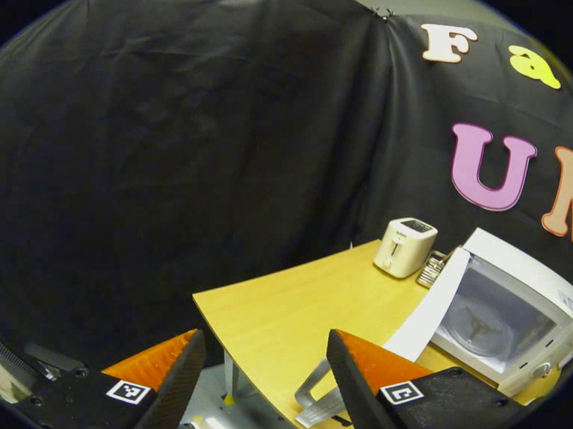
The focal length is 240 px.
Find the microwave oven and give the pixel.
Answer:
[527, 309]

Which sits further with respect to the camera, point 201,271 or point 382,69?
point 382,69

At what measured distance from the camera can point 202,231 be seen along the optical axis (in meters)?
0.600

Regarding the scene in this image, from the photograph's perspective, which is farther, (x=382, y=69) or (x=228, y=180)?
(x=382, y=69)

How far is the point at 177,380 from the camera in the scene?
0.250 feet

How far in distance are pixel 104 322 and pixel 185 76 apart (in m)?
0.784

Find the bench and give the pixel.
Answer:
(284, 317)

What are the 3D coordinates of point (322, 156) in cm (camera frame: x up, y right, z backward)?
(21.4, 11.7, -74.4)

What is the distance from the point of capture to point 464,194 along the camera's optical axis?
66.5cm

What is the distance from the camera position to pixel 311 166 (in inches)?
29.03

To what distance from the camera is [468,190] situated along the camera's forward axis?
2.125 ft

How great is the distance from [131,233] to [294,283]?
41.6 cm

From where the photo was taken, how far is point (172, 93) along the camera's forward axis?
42.9 centimetres

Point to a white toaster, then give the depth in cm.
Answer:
(405, 246), 60.9 cm

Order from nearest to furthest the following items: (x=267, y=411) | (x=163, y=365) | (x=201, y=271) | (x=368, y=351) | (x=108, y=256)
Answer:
(x=163, y=365)
(x=368, y=351)
(x=108, y=256)
(x=201, y=271)
(x=267, y=411)

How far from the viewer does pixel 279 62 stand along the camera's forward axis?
0.550 meters

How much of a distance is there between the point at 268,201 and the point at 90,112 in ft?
1.804

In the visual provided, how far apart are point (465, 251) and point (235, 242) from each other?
0.580 meters

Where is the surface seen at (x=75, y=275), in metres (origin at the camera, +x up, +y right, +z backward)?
(-0.161, -0.522, -0.398)

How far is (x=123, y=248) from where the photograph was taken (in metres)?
0.476
